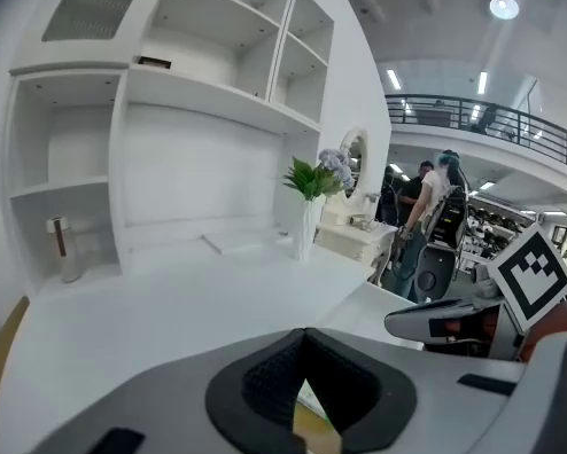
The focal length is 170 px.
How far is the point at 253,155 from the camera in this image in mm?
790

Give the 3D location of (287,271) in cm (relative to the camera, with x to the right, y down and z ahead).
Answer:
(1.1, 13.4, 51.4)

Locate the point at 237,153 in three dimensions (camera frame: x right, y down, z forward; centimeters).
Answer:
(-20.3, -32.4, 73.3)

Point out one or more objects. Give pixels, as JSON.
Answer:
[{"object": "box", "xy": [318, 430]}]

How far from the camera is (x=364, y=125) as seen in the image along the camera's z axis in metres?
1.447

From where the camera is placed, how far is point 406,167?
3579 millimetres

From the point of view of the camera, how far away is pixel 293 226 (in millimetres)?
872

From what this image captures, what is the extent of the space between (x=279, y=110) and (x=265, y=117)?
0.094m

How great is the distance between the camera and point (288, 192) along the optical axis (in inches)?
34.27

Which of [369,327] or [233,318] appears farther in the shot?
[369,327]

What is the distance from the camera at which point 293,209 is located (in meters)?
0.863

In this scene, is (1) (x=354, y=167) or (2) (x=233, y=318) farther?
(1) (x=354, y=167)

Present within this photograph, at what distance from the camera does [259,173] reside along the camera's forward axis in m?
0.842

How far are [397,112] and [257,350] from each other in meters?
5.079

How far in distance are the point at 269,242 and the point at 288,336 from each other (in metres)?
0.638

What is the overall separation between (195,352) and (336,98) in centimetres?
150.6

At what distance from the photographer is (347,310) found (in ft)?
1.737

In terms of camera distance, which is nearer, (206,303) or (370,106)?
(206,303)
